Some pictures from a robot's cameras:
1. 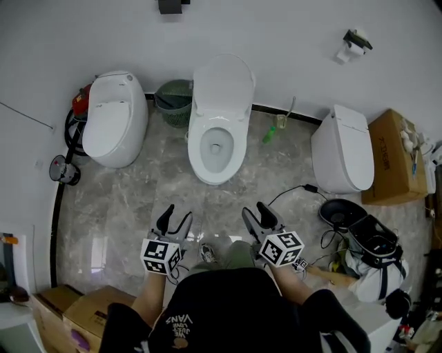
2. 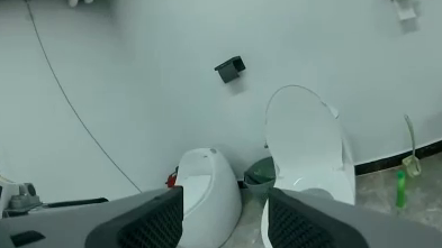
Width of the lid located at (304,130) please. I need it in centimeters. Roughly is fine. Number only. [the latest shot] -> 34
